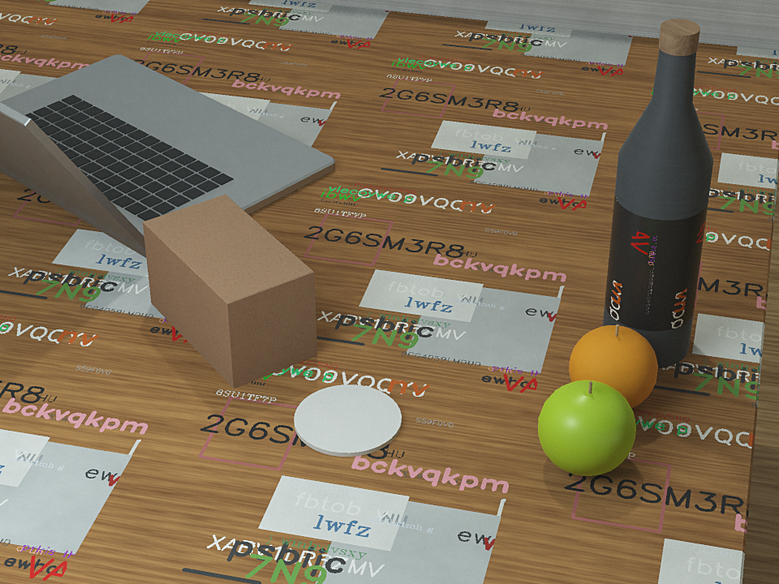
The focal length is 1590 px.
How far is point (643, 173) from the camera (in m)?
1.259
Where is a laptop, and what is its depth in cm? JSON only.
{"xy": [144, 148], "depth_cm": 164.9}
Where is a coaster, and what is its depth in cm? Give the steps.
Position in the image: (347, 420)
Edge pixels: (294, 420), (401, 420)
Span in pixels = 401 - 294 = 107 px
Real span ≈ 8.7 cm
Depth = focal length · real span / span in pixels = 1590 · 8.7 / 107 = 129.3 cm
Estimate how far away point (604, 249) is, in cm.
151.3
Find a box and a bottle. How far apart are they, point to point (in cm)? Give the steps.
Box: at (231, 289), depth ≈ 130.2 cm
Bottle: at (661, 206), depth ≈ 126.7 cm
Gap in the image plane ≈ 35.3 cm
Depth gap = 130.2 - 126.7 = 3.5 cm
Straight-line distance = √(gap in the image plane² + depth gap²) = √(35.3² + 3.5²) = 35.5 cm
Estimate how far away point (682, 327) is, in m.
1.345
